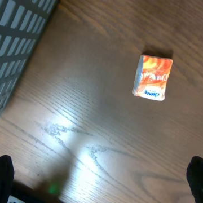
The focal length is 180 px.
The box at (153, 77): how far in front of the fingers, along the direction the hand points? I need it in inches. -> Roughly 9.2in.
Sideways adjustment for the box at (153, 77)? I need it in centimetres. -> Right 9.5cm.
